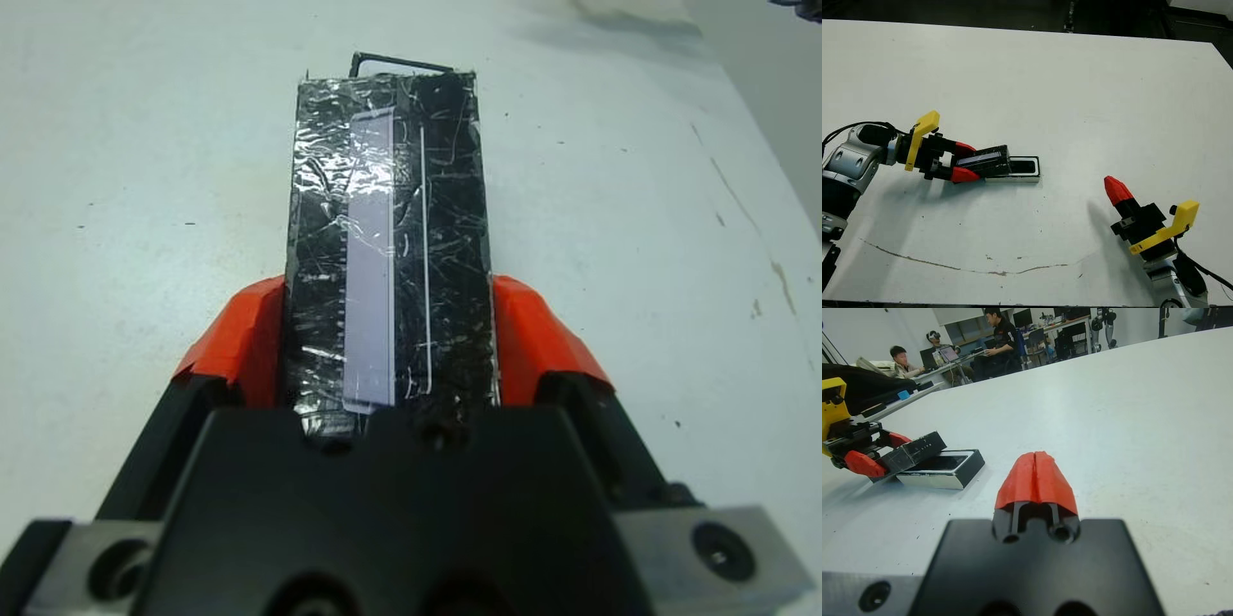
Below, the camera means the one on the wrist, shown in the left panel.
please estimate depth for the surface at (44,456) The depth is 4.3 inches.
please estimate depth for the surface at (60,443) The depth is 4.3 inches.
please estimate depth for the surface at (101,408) The depth is 4.5 inches.
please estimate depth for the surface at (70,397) The depth is 4.6 inches.
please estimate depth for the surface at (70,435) The depth is 4.4 inches.
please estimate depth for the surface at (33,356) The depth is 4.8 inches.
